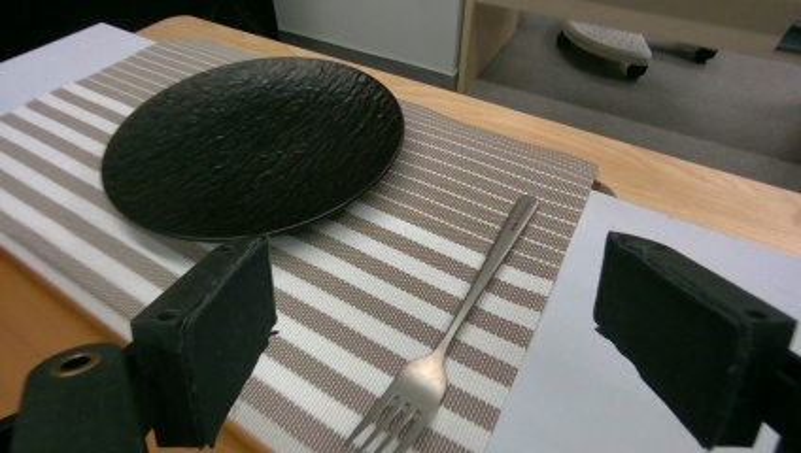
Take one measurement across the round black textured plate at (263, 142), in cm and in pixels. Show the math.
Actual size ≈ 20.3 cm
Edge pixels: (103, 169), (404, 126)
Size in the image = sqrt((404 - 103)^2 + (169 - 126)^2) = 304 px
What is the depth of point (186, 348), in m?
0.06
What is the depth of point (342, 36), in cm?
155.5
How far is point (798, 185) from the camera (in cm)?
111.8
